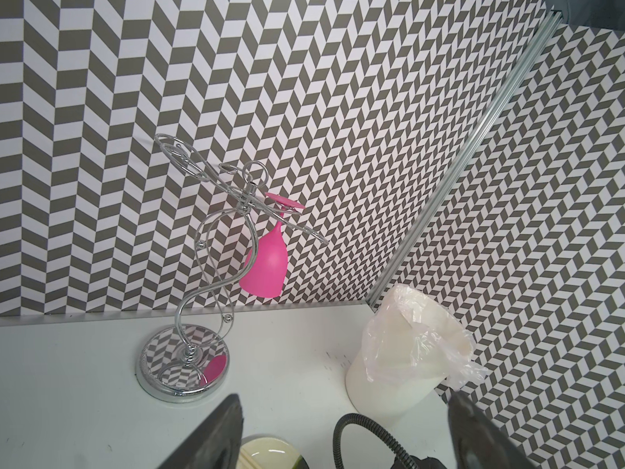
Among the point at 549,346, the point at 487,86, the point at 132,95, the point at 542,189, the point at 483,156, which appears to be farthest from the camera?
the point at 483,156

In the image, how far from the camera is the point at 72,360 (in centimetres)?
43.1

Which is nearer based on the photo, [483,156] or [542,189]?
[542,189]

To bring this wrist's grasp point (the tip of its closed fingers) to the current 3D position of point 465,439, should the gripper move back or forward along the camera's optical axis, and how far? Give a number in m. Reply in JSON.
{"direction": "back", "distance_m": 0.019}

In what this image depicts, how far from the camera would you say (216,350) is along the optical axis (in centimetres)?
52.3

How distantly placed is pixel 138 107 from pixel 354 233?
52.2 cm

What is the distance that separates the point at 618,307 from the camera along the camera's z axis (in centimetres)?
49.4

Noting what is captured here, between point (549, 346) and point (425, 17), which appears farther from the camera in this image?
point (549, 346)

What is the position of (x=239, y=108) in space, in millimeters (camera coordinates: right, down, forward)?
(-112, -186, 441)

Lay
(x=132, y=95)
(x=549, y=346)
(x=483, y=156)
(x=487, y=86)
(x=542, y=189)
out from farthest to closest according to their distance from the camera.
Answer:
1. (x=483, y=156)
2. (x=487, y=86)
3. (x=542, y=189)
4. (x=549, y=346)
5. (x=132, y=95)

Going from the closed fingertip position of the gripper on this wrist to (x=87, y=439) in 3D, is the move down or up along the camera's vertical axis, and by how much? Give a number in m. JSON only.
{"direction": "down", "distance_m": 0.200}

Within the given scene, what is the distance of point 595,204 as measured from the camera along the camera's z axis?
1.788ft

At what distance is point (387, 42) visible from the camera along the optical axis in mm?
493

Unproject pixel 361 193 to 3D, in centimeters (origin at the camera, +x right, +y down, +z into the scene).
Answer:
(13.0, -9.4, 66.5)

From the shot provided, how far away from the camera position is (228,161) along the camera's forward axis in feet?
1.559

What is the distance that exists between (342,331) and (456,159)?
1.954 feet

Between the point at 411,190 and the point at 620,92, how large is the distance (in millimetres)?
470

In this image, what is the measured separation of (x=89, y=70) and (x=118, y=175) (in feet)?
0.403

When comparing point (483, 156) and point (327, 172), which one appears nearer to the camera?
point (327, 172)

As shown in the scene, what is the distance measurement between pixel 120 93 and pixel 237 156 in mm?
165

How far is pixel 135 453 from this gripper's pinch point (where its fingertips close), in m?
0.435

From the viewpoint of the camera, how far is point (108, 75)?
1.176ft

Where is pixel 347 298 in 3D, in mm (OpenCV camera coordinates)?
(127, 212, 891)

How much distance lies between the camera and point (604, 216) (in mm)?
530

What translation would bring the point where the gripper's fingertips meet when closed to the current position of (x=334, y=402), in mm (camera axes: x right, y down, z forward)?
(42, 292, 464)

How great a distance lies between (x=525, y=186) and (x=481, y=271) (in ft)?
0.772

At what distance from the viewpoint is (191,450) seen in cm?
6.4
